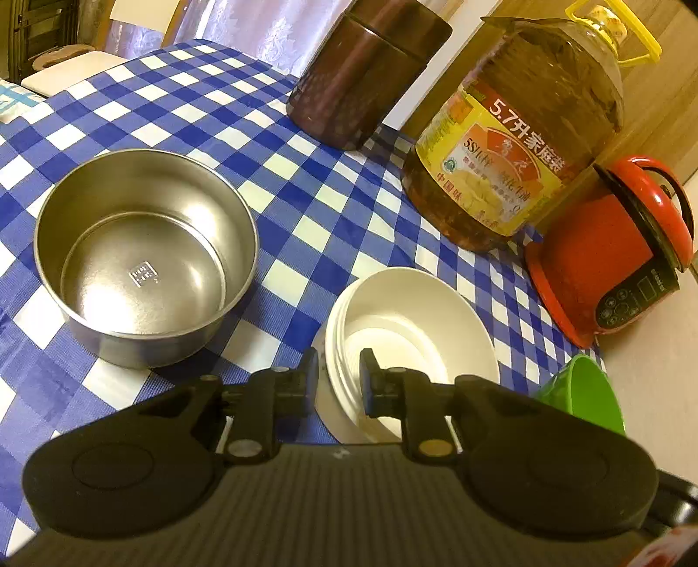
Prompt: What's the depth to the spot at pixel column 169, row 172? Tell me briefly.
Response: Depth: 0.16 m.

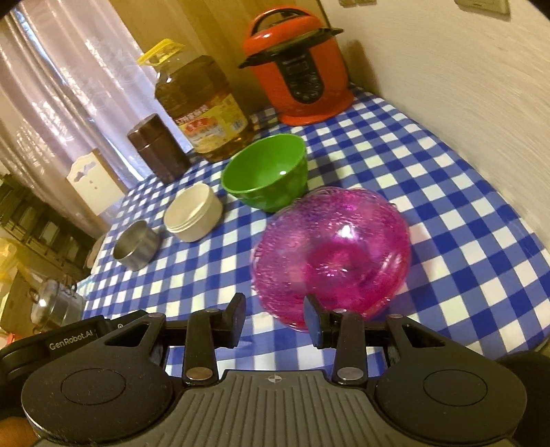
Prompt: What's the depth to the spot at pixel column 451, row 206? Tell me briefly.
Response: Depth: 0.29 m.

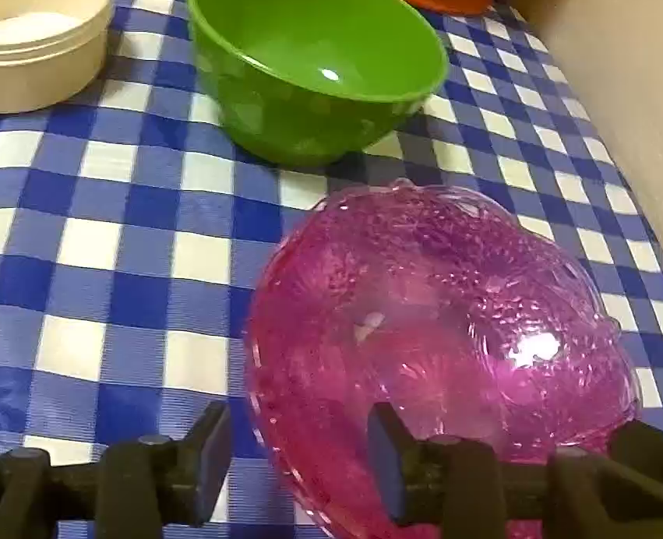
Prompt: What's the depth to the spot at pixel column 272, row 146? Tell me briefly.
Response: Depth: 0.31 m.

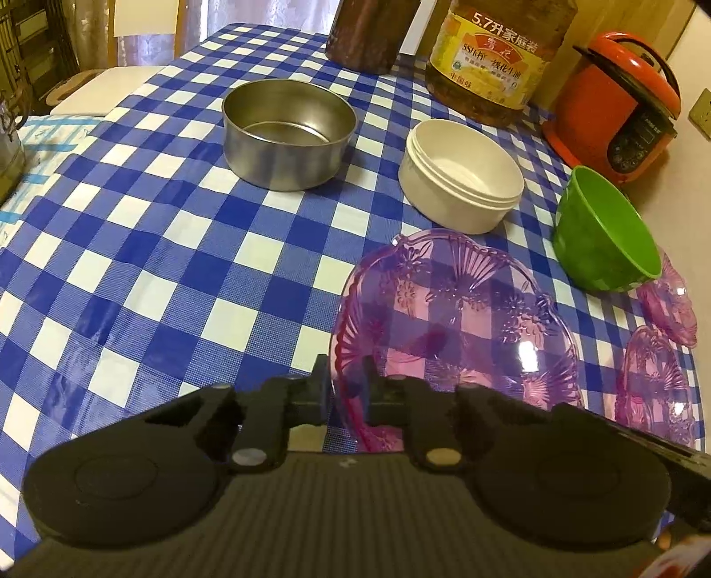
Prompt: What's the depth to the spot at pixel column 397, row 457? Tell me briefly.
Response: Depth: 0.06 m.

